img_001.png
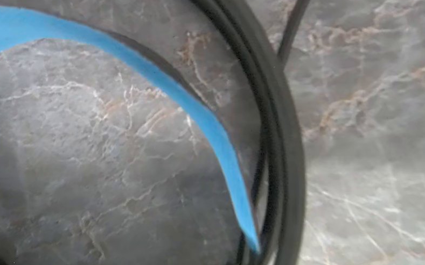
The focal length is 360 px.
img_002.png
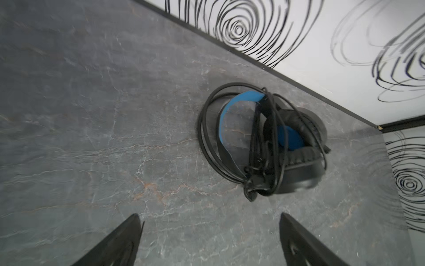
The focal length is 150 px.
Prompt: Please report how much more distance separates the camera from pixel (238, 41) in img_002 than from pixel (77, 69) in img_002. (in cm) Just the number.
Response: 16.4

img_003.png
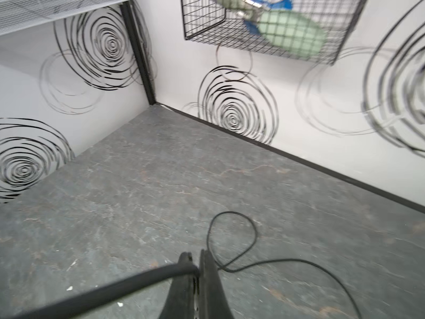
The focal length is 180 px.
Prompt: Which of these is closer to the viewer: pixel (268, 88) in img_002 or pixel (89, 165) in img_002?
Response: pixel (89, 165) in img_002

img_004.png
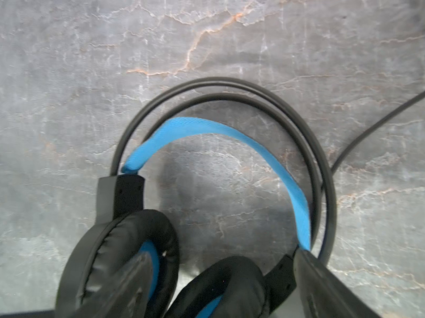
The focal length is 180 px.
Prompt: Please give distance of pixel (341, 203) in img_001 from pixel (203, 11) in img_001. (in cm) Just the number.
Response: 8.4

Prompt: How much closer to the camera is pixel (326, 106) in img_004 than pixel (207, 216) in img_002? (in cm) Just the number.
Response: 8.9

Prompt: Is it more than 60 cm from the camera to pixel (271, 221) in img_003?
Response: no

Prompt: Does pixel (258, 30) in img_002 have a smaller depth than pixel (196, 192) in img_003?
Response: yes

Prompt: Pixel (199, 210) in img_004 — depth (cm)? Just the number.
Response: 18.8

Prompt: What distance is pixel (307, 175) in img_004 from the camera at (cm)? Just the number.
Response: 14.9

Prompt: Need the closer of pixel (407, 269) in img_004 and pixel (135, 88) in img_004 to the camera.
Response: pixel (407, 269) in img_004

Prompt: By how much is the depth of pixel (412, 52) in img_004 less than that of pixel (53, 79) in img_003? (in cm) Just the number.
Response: 39.7

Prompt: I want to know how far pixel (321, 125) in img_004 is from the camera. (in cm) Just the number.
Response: 14.3

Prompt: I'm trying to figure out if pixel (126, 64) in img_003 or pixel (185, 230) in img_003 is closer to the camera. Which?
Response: pixel (185, 230) in img_003

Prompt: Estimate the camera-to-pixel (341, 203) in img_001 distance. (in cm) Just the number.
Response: 14.9

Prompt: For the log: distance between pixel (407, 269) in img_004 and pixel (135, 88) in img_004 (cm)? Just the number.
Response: 29.4

